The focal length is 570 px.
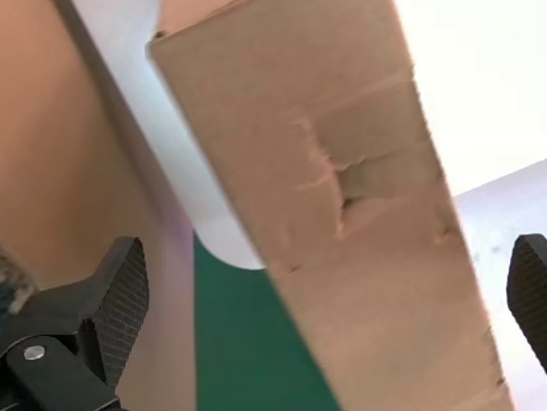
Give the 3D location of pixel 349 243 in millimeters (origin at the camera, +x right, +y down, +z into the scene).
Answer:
(20, 10, 148)

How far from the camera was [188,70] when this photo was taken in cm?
12.3

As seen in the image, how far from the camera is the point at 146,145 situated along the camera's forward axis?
38.9 cm

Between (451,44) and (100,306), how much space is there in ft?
1.073

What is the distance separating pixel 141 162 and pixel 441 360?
27.3 centimetres

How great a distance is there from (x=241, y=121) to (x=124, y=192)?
223mm

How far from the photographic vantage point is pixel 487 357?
175 mm

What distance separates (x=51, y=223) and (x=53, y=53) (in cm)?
12.2

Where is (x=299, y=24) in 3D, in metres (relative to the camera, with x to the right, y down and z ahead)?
(0.005, -0.038, 0.122)

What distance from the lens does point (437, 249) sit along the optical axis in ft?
0.505

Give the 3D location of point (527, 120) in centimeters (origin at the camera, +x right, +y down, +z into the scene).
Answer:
(18.5, -6.1, 41.2)

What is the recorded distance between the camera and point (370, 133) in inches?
5.36

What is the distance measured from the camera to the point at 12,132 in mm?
215

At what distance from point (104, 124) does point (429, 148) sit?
25.2 cm

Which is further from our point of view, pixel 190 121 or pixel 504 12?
pixel 504 12

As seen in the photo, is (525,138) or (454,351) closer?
(454,351)

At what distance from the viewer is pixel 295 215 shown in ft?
0.467

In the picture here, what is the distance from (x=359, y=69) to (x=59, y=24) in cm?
25.9

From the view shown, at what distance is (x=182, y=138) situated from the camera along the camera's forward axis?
1.256 ft

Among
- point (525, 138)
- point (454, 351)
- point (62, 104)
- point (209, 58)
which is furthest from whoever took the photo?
point (525, 138)

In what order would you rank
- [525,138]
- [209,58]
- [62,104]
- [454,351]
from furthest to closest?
[525,138]
[62,104]
[454,351]
[209,58]

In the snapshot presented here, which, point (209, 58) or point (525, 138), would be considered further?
point (525, 138)

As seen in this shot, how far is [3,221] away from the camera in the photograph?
0.606 ft
